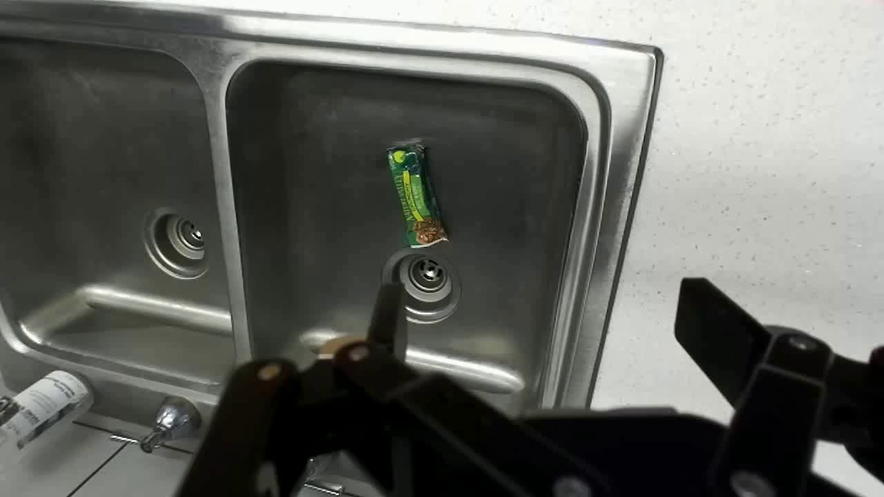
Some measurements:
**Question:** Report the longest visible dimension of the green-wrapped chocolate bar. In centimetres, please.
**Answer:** Estimated 12.9 cm.

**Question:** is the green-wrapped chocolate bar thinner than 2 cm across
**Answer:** no

